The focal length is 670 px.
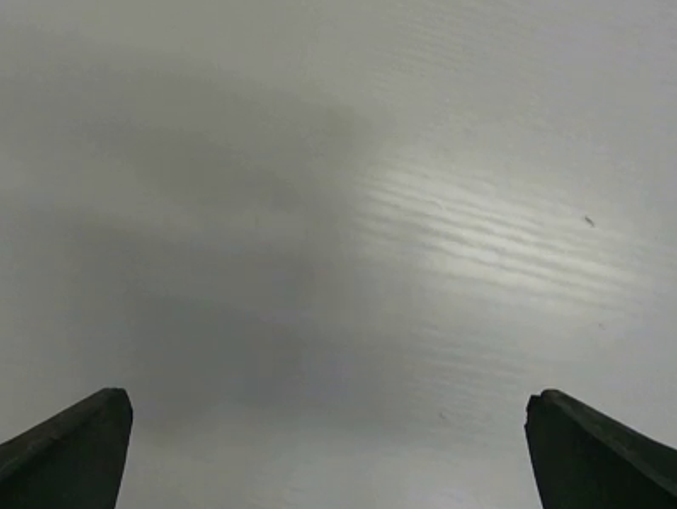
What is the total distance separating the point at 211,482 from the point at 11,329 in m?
0.10

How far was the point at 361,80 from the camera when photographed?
26.0cm

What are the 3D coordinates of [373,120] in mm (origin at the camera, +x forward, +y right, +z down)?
(261, 13, -51)

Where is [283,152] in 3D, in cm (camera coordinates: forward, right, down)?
(26.2, -2.1, -3.9)

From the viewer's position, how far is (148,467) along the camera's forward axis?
0.27 m

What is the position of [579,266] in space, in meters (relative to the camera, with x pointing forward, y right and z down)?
(0.267, 0.096, 0.005)

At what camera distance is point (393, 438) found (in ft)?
0.89

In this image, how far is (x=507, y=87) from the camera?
0.26 metres

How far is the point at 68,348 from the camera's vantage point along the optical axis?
267 mm

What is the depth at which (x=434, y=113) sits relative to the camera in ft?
0.86

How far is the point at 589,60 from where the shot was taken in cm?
26.0

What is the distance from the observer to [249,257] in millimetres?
265

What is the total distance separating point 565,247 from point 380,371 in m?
0.09

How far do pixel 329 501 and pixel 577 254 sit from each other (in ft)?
0.47

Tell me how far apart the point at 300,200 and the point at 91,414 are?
6.00 inches

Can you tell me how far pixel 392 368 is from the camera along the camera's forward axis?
0.27 m

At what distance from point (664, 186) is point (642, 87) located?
0.04 m

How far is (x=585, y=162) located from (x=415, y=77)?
74 mm
